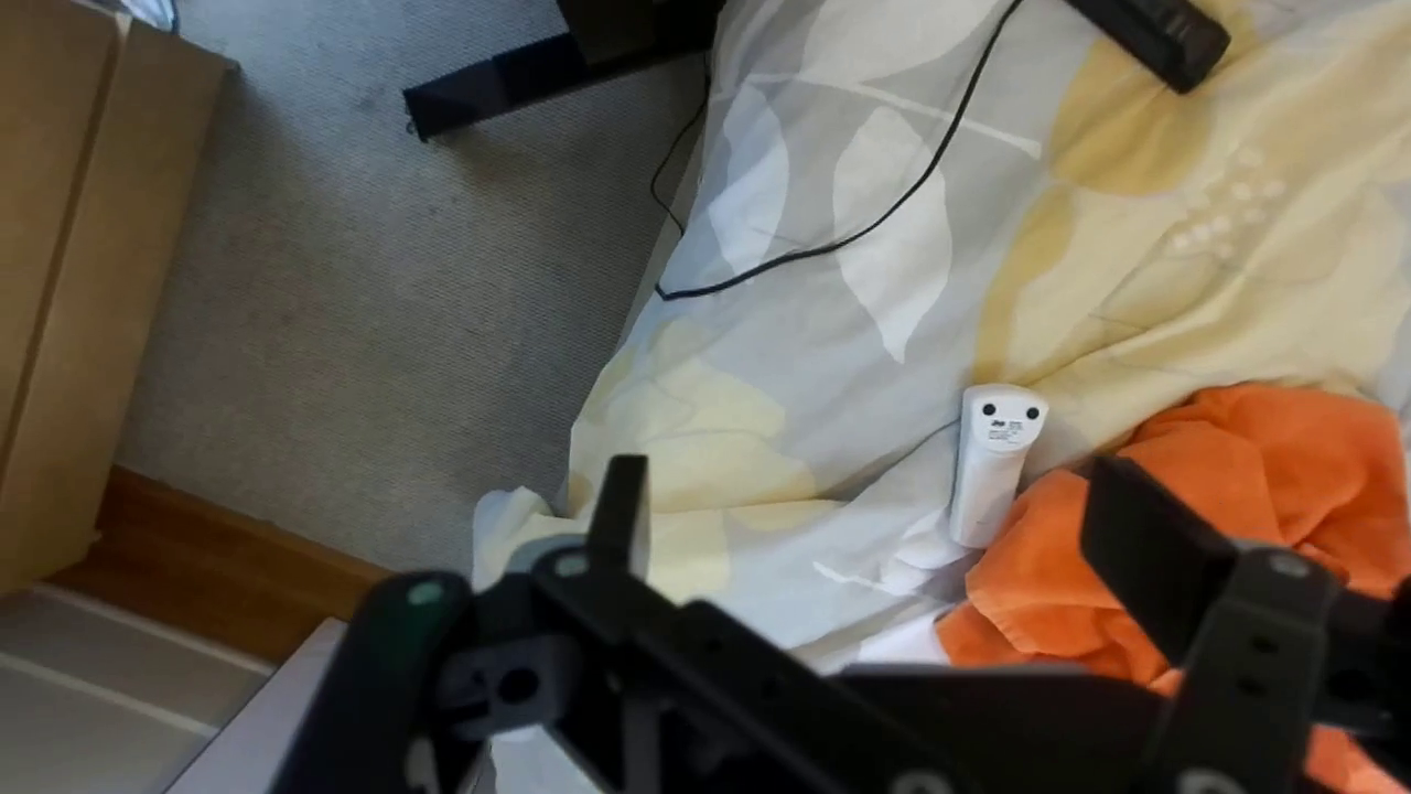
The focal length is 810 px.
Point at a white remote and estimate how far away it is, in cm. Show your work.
Pixel: (992, 473)
Edges: (959, 544), (1012, 385)
Size in the image = √((1012 − 959)² + (544 − 385)²) = 168 px
Real size ≈ 13.6 cm
Depth = focal length × real size / size in the image = 810 × 13.6 / 168 = 65.6 cm
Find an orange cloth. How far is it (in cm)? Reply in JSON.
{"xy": [1284, 469], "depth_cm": 64.0}
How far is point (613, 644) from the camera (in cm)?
9.4
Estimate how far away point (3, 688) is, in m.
1.138
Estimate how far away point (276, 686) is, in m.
1.243
